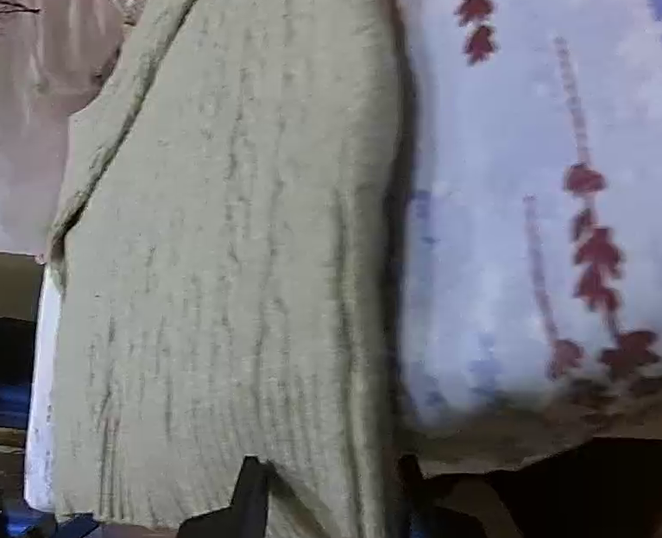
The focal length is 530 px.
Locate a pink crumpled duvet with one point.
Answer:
(3,40)

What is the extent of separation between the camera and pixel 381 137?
0.110 m

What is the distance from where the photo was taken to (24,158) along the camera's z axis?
24.31 inches

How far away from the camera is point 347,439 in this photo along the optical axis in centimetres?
9.9

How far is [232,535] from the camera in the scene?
3.27 inches

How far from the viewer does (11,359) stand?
4.087 feet
